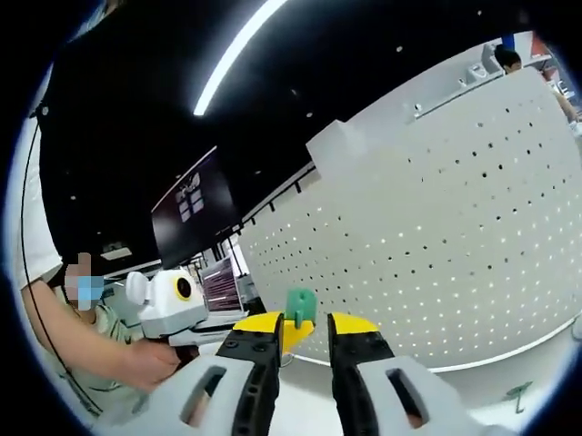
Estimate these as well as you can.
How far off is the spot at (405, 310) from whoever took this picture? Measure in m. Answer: The spot at (405, 310) sits about 0.227 m away.
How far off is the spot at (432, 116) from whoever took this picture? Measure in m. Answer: The spot at (432, 116) sits about 0.158 m away.
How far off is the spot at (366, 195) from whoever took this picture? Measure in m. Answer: The spot at (366, 195) sits about 0.240 m away.
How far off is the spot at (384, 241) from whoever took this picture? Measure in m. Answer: The spot at (384, 241) sits about 0.238 m away.
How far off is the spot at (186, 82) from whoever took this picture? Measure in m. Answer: The spot at (186, 82) sits about 1.358 m away.
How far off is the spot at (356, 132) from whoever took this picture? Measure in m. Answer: The spot at (356, 132) sits about 2.633 m away.
